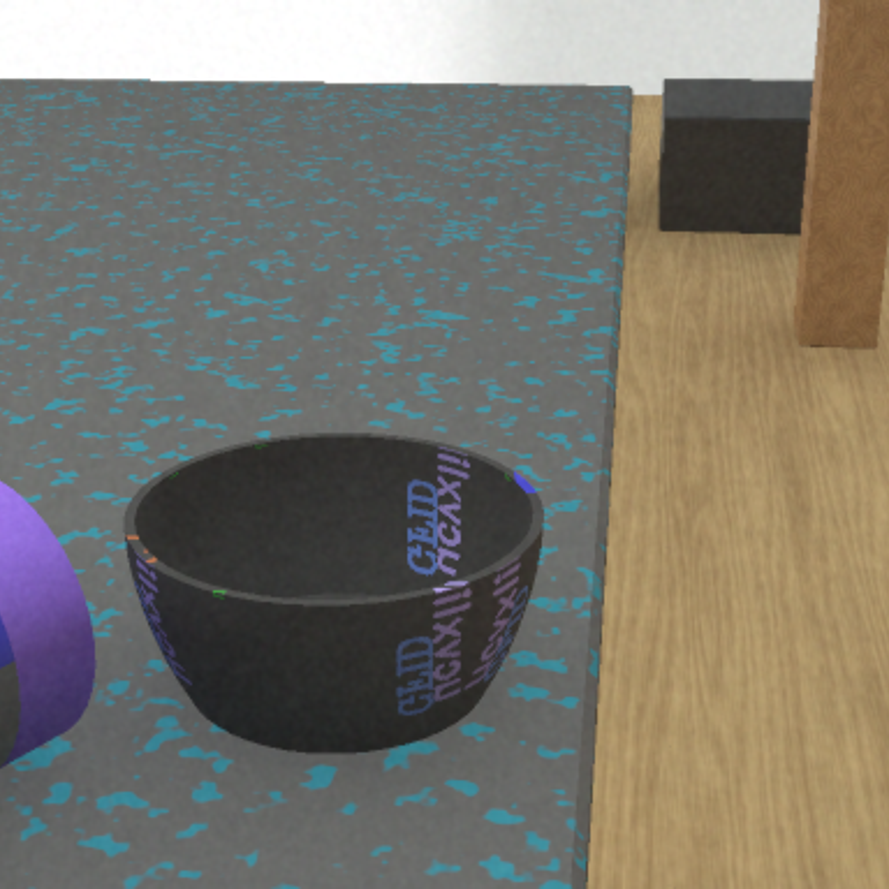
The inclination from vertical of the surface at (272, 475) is 7°.
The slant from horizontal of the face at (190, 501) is 82°.
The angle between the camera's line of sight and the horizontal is 22°.
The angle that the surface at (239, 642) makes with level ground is 81°.
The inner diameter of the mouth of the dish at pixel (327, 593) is 6.6 cm.
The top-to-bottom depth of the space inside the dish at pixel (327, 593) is 2.9 cm.
